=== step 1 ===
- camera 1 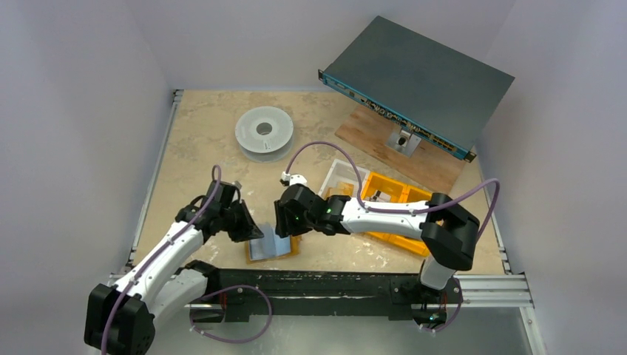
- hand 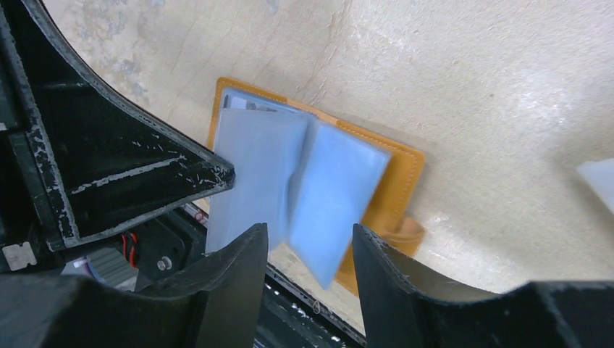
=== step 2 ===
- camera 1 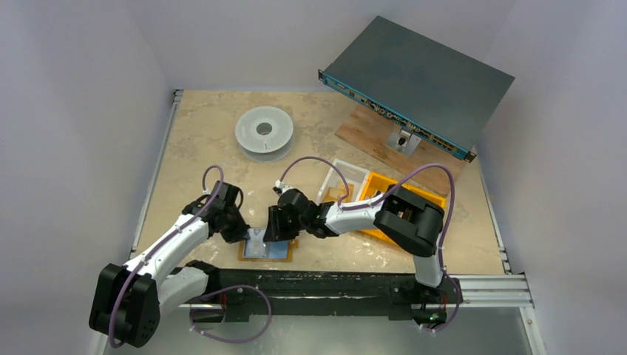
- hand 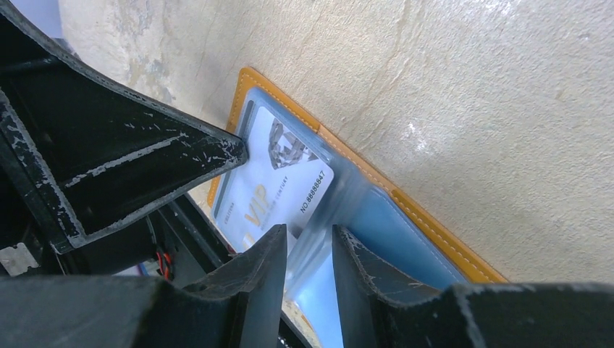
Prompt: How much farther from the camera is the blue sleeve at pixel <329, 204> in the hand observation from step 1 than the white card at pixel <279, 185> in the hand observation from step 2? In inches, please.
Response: 1.5 inches.

